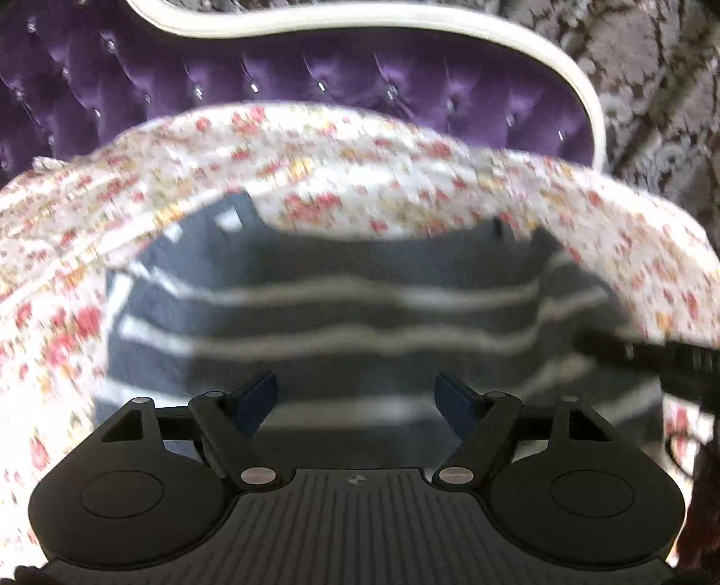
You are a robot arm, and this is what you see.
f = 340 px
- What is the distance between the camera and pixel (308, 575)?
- 3.7 cm.
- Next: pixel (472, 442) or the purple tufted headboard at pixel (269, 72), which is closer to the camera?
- Pixel (472, 442).
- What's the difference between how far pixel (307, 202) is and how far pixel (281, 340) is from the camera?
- 11.2 cm.
